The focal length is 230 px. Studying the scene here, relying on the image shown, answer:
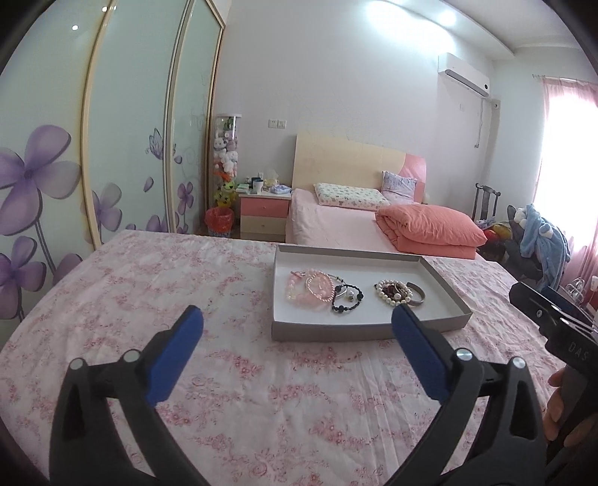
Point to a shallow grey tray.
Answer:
(336, 330)

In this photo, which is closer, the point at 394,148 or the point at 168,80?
the point at 168,80

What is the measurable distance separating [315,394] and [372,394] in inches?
2.48

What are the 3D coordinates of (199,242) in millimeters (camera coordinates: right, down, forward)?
(-220, -4, 476)

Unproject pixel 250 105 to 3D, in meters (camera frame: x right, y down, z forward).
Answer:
(-0.463, -1.337, 1.895)

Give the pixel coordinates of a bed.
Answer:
(336, 220)

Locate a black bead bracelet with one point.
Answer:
[345,297]

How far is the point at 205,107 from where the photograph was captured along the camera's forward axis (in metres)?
1.735

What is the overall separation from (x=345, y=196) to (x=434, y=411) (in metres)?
1.819

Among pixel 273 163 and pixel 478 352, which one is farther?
pixel 273 163

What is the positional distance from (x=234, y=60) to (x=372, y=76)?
1395 mm

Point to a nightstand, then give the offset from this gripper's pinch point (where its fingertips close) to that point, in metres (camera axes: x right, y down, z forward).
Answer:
[264, 213], offset (-0.303, -0.306, 1.884)

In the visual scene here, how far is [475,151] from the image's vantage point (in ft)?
7.106

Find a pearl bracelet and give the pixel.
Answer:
[392,293]

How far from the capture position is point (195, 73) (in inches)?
51.98

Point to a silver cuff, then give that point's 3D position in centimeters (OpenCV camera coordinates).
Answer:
(418, 295), at (22.3, 9.6, 37.6)

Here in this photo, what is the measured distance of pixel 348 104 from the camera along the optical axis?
6.374ft

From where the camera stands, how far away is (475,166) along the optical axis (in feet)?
7.395

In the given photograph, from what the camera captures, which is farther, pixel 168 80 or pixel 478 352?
pixel 168 80

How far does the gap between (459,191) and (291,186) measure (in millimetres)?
2170

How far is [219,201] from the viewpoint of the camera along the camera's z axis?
207.9 centimetres

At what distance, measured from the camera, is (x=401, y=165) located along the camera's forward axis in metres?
2.167

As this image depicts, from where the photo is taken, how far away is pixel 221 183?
6.618 feet
